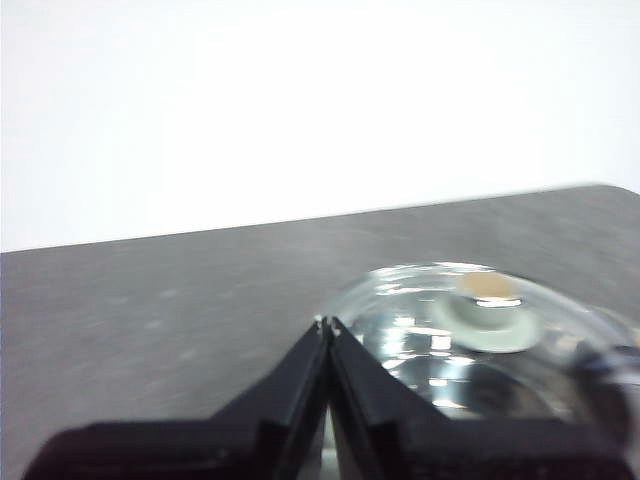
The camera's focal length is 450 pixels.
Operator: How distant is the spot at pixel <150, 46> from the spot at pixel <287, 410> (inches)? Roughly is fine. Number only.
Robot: 28
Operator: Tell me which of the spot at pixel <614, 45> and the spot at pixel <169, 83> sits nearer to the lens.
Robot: spot at pixel <169, 83>
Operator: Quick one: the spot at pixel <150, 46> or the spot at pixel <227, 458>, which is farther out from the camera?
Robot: spot at pixel <150, 46>
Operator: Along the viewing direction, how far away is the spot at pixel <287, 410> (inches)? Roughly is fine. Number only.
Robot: 3
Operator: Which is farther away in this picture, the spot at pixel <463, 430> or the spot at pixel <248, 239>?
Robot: spot at pixel <248, 239>
